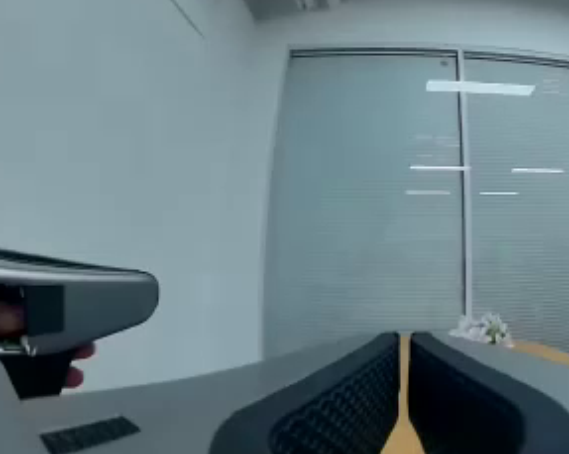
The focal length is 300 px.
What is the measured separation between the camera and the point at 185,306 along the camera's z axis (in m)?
1.445

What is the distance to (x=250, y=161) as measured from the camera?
169.6 centimetres

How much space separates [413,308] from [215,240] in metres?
1.066

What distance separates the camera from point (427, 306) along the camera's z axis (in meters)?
1.352

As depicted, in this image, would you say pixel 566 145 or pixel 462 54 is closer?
pixel 566 145

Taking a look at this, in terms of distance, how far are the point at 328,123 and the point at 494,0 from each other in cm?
140.5

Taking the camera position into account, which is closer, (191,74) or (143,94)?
(143,94)

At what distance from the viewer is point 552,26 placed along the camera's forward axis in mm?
1110

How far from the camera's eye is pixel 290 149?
165.9 cm

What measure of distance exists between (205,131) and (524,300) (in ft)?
5.943

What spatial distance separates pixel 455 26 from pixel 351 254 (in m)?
1.501

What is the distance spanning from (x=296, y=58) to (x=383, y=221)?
112.0 centimetres

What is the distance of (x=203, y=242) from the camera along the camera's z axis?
1.578 m

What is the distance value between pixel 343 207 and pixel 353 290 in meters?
0.425

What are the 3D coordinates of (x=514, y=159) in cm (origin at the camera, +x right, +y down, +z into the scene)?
(117.0, -33.9, 121.1)

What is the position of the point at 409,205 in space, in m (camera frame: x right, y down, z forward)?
(0.611, -0.102, 1.409)

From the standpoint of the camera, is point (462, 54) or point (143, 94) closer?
point (143, 94)

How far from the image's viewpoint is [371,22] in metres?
1.531

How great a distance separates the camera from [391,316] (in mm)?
1412

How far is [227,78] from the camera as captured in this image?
161.1 centimetres

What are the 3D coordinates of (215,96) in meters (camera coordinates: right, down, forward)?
(-0.387, -0.651, 1.543)
